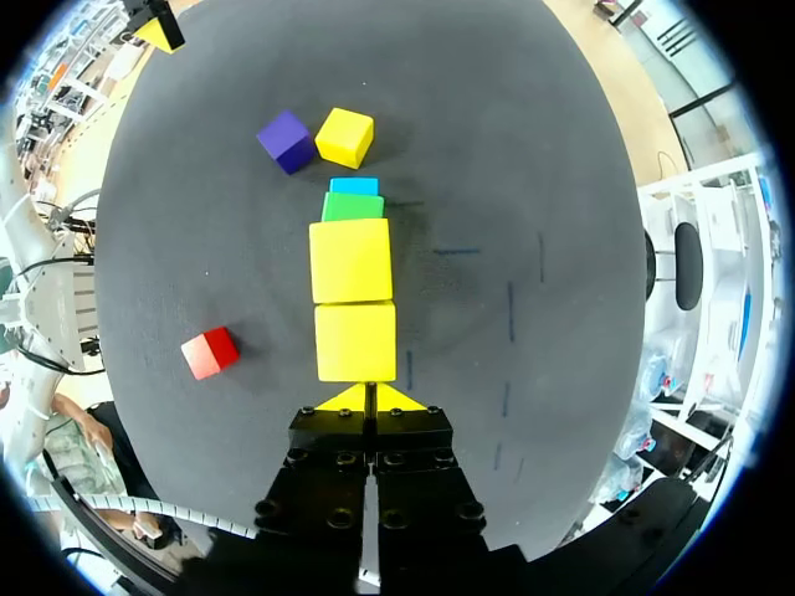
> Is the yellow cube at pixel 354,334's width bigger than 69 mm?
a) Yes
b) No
b) No
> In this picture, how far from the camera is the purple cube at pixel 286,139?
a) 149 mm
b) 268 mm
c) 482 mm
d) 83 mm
a) 149 mm
